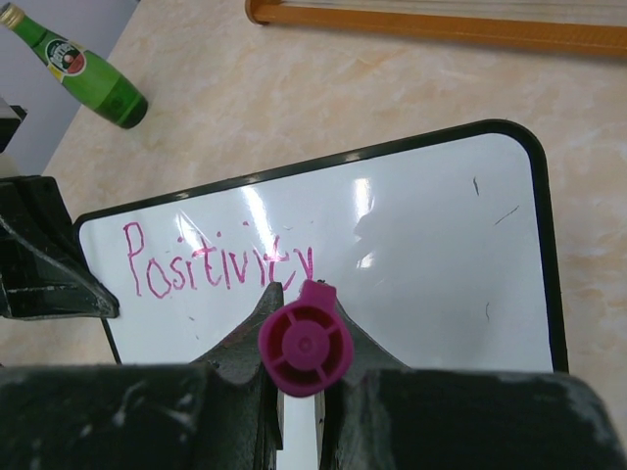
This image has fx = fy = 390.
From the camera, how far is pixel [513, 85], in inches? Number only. 12.6
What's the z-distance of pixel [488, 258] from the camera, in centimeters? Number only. 16.7
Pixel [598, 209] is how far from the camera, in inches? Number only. 10.1
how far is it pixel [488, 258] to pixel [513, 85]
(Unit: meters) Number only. 0.225
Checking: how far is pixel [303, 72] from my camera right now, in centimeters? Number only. 44.6
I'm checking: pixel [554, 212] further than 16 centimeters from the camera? yes
